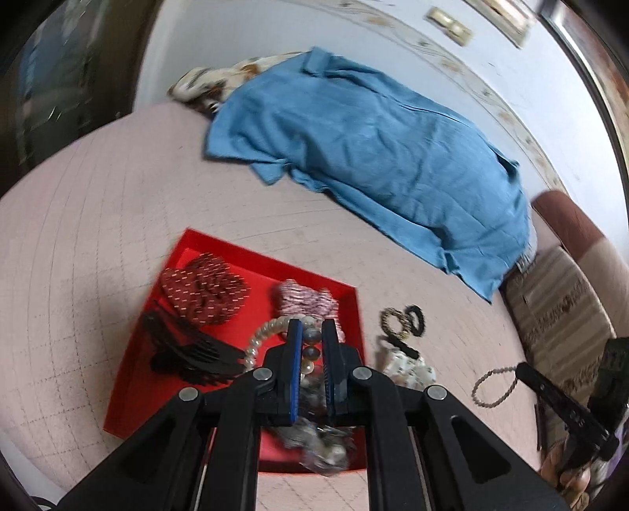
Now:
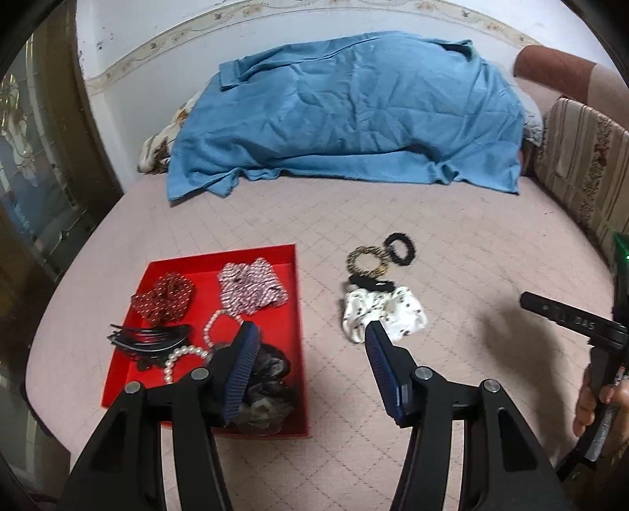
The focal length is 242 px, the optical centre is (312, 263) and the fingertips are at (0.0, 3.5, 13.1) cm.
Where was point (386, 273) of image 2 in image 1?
[407, 339]
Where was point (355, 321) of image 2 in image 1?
[398, 378]
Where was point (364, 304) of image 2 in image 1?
[402, 364]
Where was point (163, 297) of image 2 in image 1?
[207, 289]
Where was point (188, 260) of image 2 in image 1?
[235, 249]
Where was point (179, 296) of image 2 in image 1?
[233, 299]
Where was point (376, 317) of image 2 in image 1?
[414, 380]
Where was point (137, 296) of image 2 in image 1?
[172, 274]
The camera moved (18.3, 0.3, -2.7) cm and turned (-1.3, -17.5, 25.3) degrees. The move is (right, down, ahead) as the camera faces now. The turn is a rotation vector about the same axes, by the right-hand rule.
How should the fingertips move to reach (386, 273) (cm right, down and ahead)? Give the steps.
In image 1: (407, 339)
Lens distortion: too large to triangulate
Depth ≈ 31.9 cm
Right of the camera ≈ 10.1 cm
Down from the camera ≈ 1.3 cm
From the fingertips = (right, down, depth) - fingertips = (10.1, 1.3, 31.9) - (0.0, 3.5, 13.1) = (10.1, -2.2, 18.8) cm
If I closed now, would that point be between the fingertips? no
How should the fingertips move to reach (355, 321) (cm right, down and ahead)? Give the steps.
In image 1: (398, 378)
Lens distortion: too large to triangulate
Depth ≈ 24.7 cm
Right of the camera ≈ 4.6 cm
Down from the camera ≈ 6.1 cm
From the fingertips = (right, down, depth) - fingertips = (4.6, 6.1, 24.7) - (0.0, 3.5, 13.1) = (4.6, 2.6, 11.6) cm
If I closed now, would that point be between the fingertips? no
